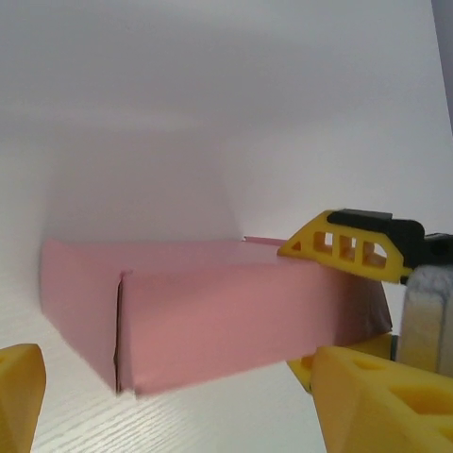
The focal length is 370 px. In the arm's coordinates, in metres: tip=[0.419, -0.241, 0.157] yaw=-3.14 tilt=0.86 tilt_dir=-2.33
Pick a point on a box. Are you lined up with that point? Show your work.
Box: pixel (228, 312)
Going straight down, the gripper lands at: (122, 344)
Error right in the image ≈ 0.041 m
Error up in the image ≈ 0.008 m
Image right, in the arm's axes = (cos(yaw), sin(yaw)) = (cos(-3.14), sin(-3.14)) = (-1.000, -0.002)
Image up, in the arm's axes = (-sin(yaw), cos(yaw)) = (0.002, -1.000)
Move = error right × image right + error up × image up = 0.041 × (-1.000, -0.002) + 0.008 × (0.002, -1.000) = (-0.041, -0.008) m
New position = tip + move = (0.419, -0.241) + (-0.041, -0.008) = (0.378, -0.249) m
Distance to move = √((-0.041)² + (-0.008)²) = 0.042 m
Lined up (within 0.02 m)? 0.042 ≥ 0.02, so no
